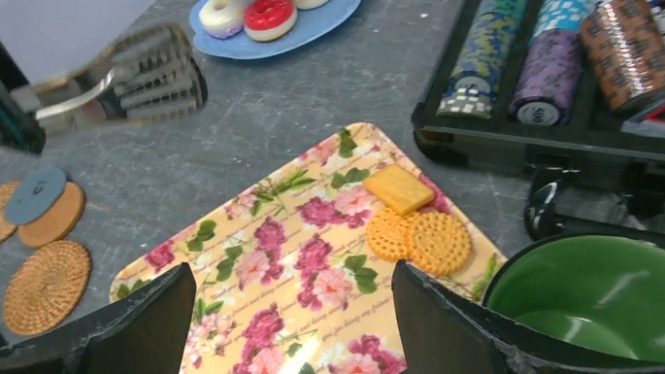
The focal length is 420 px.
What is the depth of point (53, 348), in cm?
7.5
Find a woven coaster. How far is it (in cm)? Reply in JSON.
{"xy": [49, 283], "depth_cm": 44.1}
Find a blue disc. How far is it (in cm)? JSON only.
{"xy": [40, 189], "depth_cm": 52.3}
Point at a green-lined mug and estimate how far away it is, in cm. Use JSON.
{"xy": [603, 291], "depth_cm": 22.9}
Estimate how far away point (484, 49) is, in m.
0.33
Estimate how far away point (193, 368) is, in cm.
34.1
